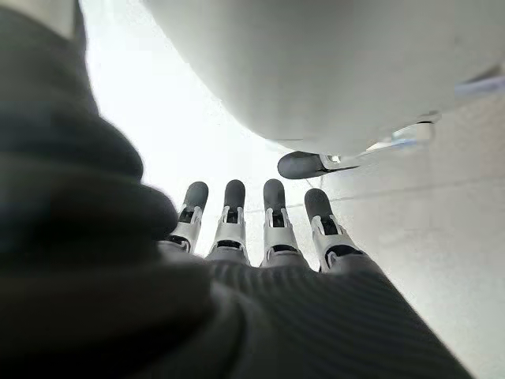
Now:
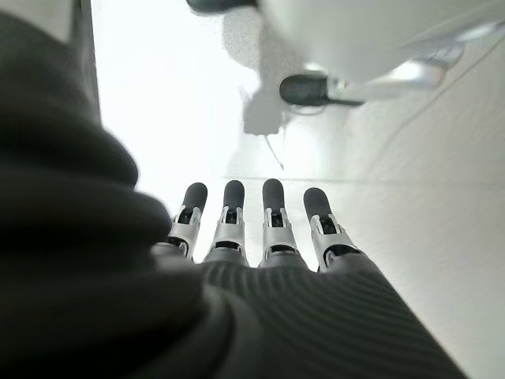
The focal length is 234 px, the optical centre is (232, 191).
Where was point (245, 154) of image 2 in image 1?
[168, 174]
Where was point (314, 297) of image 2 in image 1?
on the gripper
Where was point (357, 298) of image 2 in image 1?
on the gripper
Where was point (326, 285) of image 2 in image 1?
on the gripper
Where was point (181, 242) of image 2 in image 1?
on the gripper
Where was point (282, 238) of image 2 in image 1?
on the gripper
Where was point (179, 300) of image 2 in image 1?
on the gripper
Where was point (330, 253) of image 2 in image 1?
on the gripper
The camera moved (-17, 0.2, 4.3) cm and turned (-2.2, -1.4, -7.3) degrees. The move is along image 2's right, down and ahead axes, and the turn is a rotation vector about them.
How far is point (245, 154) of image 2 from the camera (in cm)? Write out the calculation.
Match in image 1: (168, 174)
Lens distortion: small
Without the rotation = (168, 174) rotated by (2.2, 1.4, 7.3) degrees = (177, 157)
Shift in x = 177 - 245 = -68 px
Pixels from centre = 177 - 232 = -55 px
Depth = (focal length · move right - pixels from centre · move ahead) / shift = (234 · (-17) - (-55) · 4.3) / (-68) = (-3978 - (-236.5)) / (-68) = -3741.5 / (-68) = 55.0 cm
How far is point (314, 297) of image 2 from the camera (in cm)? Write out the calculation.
Match in image 1: it moves with the camera, so can't triangulate
Depth by eye ≈ 5.9 cm
